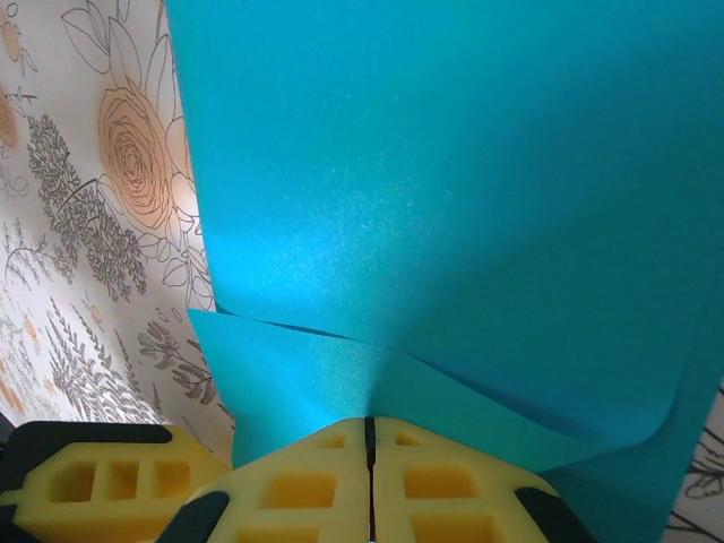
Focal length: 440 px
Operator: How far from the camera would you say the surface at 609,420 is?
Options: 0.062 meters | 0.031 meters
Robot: 0.062 meters
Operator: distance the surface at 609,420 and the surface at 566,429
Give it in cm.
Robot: 0.7 centimeters
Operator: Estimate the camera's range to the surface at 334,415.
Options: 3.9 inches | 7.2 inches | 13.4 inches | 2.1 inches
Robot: 3.9 inches
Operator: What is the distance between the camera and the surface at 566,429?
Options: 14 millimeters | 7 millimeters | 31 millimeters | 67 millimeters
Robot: 67 millimeters
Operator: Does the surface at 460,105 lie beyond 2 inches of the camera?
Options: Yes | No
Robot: Yes
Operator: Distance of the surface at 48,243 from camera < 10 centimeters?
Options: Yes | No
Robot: No
